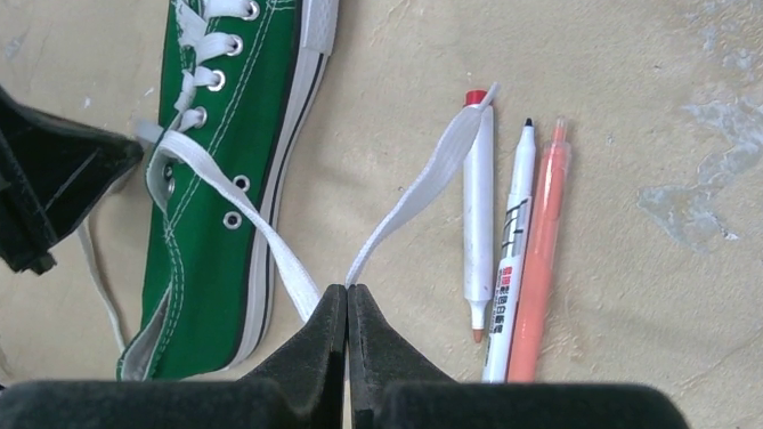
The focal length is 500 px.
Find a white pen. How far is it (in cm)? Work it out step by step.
Location: (479, 164)
Edges: (478, 132), (478, 341)
Apparent size = 341 − 132 = 209 px
True size ≈ 9.2 cm
Distance from the camera = focal length × true size / apparent size = 500 × 9.2 / 209 = 22.0 cm
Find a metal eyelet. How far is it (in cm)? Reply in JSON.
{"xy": [234, 219], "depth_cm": 22.4}
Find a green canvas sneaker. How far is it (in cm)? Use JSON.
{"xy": [251, 25], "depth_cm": 21.4}
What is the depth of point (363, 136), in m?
0.25
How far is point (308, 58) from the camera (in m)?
0.23
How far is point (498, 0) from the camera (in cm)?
21.7
